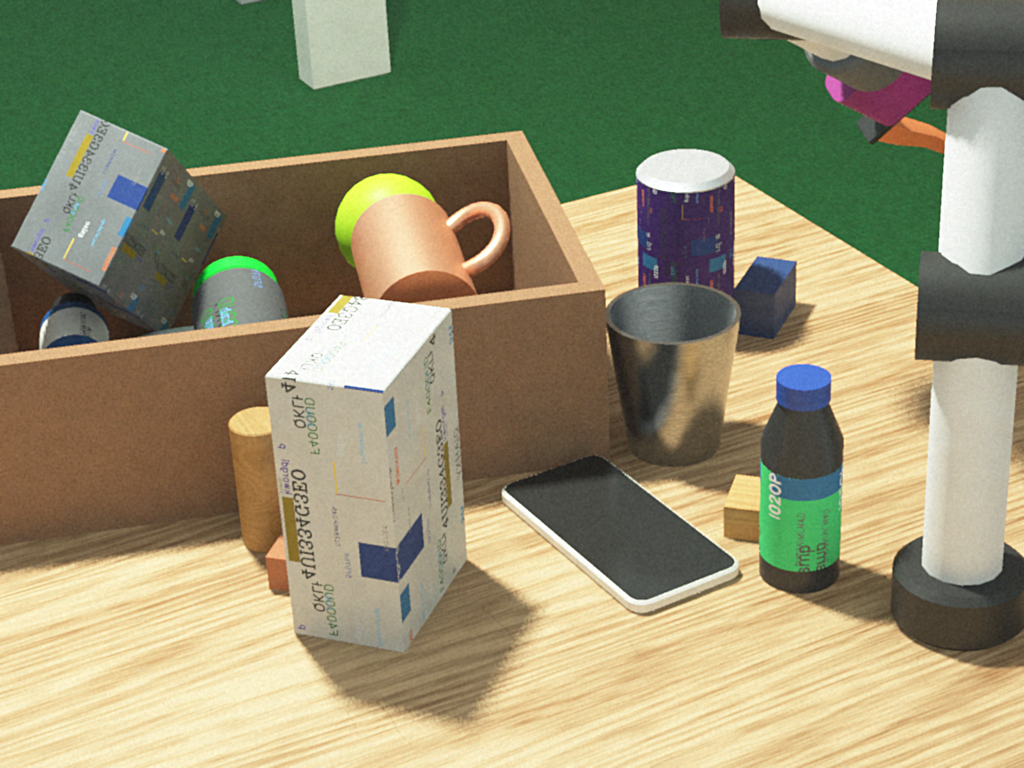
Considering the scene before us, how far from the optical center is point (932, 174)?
321.6 cm

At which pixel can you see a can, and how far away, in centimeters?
[686, 219], 142.0 centimeters

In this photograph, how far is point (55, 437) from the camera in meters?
1.262

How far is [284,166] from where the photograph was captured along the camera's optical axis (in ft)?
4.837

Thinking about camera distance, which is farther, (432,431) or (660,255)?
(660,255)

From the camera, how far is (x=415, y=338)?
1.144 meters

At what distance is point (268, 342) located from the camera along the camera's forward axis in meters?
1.259

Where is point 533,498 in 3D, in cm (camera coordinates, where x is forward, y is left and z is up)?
(129.3, -1.3, -6.9)

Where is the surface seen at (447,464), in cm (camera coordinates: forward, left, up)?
(120.0, 3.6, -4.5)

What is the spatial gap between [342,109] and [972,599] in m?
2.540

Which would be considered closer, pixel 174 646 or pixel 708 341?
pixel 174 646

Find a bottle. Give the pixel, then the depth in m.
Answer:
(801,484), 1.173 m

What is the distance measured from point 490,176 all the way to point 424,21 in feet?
8.111

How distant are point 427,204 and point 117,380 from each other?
240 millimetres

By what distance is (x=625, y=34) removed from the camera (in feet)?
12.506

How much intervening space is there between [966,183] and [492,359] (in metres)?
0.337

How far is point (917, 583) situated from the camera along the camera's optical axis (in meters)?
1.150

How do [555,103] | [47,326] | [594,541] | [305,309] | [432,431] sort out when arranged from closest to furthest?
[432,431] < [594,541] < [47,326] < [305,309] < [555,103]

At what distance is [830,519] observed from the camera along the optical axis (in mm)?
1189
